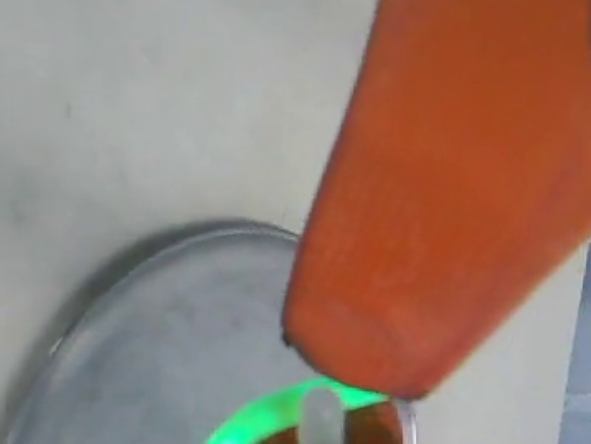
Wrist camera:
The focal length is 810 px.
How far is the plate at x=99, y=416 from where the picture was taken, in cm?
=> 33.2cm
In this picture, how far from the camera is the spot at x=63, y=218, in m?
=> 0.332m
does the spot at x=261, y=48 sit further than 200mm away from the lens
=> Yes
